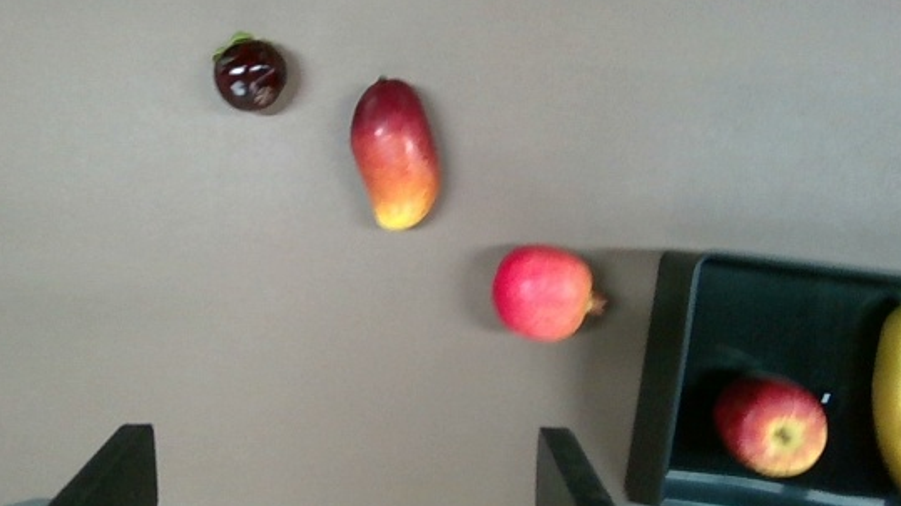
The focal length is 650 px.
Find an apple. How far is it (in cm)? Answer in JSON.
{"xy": [769, 418], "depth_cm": 47.9}
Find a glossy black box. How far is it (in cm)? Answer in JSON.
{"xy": [733, 313], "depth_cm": 54.2}
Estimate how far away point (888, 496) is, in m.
0.540
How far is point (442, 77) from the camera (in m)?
0.554
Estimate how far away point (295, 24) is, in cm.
56.4
